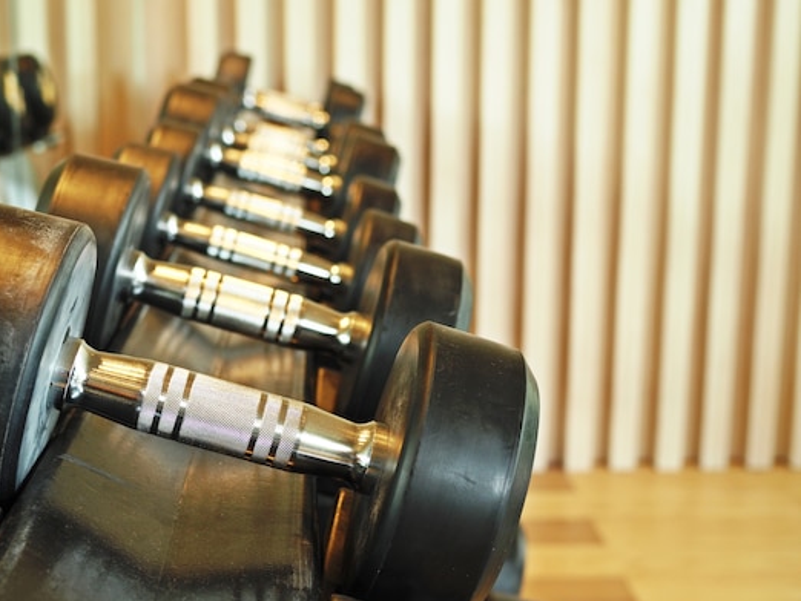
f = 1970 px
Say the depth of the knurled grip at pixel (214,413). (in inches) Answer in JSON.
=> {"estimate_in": 34.8}
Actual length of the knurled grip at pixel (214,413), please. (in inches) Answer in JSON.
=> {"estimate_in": 5.8}
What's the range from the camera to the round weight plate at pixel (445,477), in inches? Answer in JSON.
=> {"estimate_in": 31.1}
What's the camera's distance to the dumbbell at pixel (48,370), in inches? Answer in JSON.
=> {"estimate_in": 33.5}
